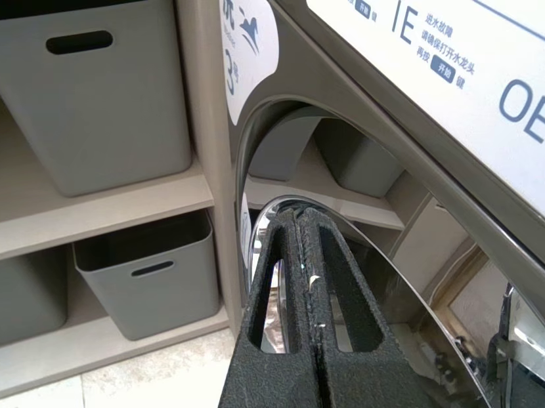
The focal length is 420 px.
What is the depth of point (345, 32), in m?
0.18
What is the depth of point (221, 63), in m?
0.49
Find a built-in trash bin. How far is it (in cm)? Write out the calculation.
Position in the image: (145, 264)
Opposite edges: (94, 293), (214, 262)
Apparent size = √((214 - 94)² + (293 - 262)²) = 124 px
Actual size ≈ 24.1 cm
Depth = focal length · actual size / apparent size = 420 · 24.1 / 124 = 81.6 cm
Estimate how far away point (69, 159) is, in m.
0.66
